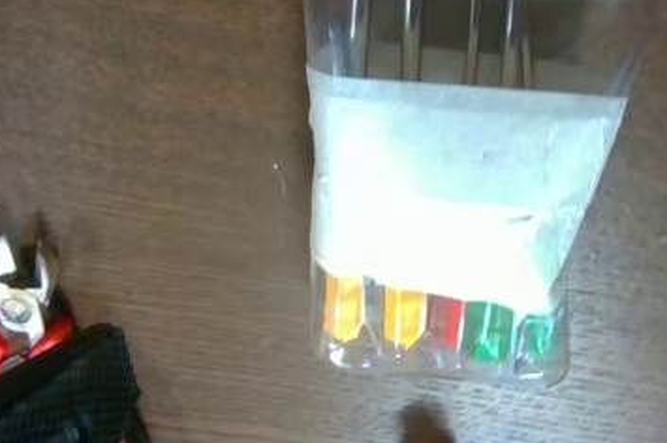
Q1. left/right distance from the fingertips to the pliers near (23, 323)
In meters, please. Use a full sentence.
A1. Lining my fingers up with the pliers near (23, 323) takes a sideways move of 0.11 m to the left.

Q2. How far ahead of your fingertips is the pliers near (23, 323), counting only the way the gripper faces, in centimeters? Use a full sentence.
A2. The fingertips would come level with the pliers near (23, 323) after a forward move of 6 cm.

